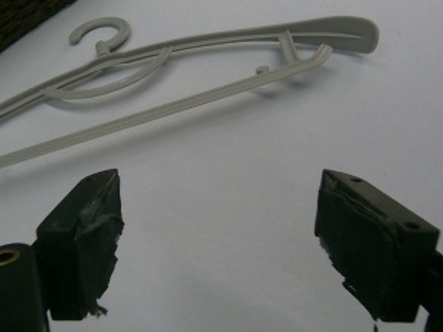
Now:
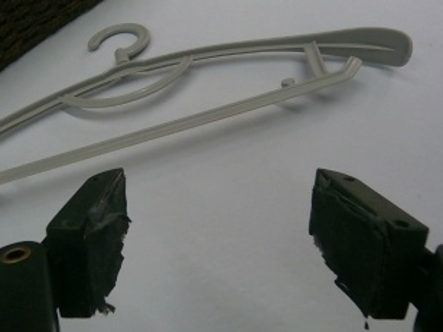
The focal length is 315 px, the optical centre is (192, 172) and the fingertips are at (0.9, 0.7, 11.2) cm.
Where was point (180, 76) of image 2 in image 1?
[159, 66]
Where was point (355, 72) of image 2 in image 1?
[326, 59]
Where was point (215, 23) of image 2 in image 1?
[194, 16]
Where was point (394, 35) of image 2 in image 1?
[362, 23]
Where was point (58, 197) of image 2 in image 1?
[43, 185]
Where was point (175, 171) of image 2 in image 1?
[155, 157]
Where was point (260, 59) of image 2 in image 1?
[237, 49]
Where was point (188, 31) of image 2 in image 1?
[167, 23]
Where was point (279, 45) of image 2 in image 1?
[254, 35]
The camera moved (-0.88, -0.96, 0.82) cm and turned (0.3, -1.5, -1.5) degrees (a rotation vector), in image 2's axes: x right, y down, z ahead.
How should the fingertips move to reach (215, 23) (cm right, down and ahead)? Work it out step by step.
Same point in image 1: (194, 16)
Lens distortion: small
Without the rotation = (194, 16) rotated by (-0.3, 1.5, 1.5) degrees = (206, 18)
Shift in x = 206 − 215 = -9 px, too small to triangulate
Estimated depth ≈ 31.7 cm
Right of the camera = (x − centre x) × depth / focal length = (215 − 192) × 31.7 / 315 = 2.3 cm
Down from the camera = (y − centre y) × depth / focal length = (23 − 172) × 31.7 / 315 = -15.0 cm
From the fingertips = (right, down, depth) − fingertips = (2.3, -15.0, 31.7) − (0.9, 0.7, 11.2) = (1.4, -15.7, 20.5) cm
Between the fingers? no
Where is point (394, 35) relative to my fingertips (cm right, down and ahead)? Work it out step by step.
Same point in image 1: (362, 23)
Lens distortion: small
Without the rotation = (362, 23) rotated by (-0.3, 1.5, 1.5) degrees = (376, 27)
Shift in x = 376 − 394 = -18 px
Pixels from centre = 376 − 192 = 184 px
Depth = (focal length × move right − pixels from centre × move ahead) / shift = (315 × (-0.88) − 184 × 0.82) / (-18) = (-277.2 − 150.88) / (-18) = -428.08 / (-18) = 23.8 cm
Right of the camera ≈ 15.4 cm
Down from the camera ≈ -10.5 cm
From the fingertips = (right, down, depth) − fingertips = (15.4, -10.5, 23.8) − (0.9, 0.7, 11.2) = (14.5, -11.2, 12.6) cm
Between the fingers? no
